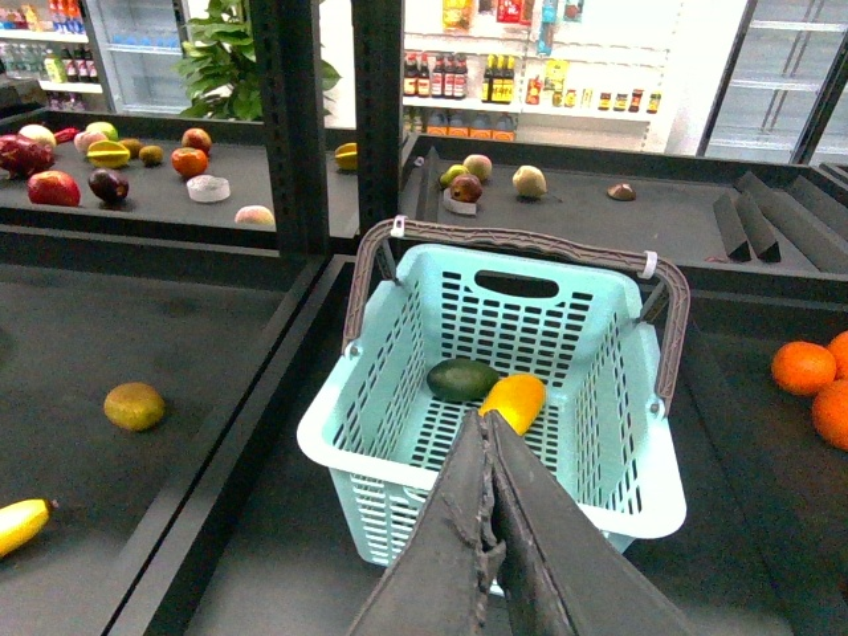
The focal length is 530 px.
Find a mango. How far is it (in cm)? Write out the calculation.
Position in the image: (513, 399)
Opposite edges: (493, 386), (538, 413)
Size in the image = √((538 - 493)² + (413 - 386)²) = 52 px
True size ≈ 6.6 cm
Distance = focal length × true size / size in the image = 530 × 6.6 / 52 = 67.3 cm
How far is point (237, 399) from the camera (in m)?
0.628
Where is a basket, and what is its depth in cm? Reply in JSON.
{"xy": [623, 492], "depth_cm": 45.9}
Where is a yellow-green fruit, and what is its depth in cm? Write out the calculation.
Position in the image: (137, 407)
Opposite edges: (135, 382), (135, 431)
Size in the image = 431 - 382 = 49 px
True size ≈ 6.4 cm
Distance = focal length × true size / size in the image = 530 × 6.4 / 49 = 69.2 cm
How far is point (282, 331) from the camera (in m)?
0.742
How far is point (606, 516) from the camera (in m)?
0.370
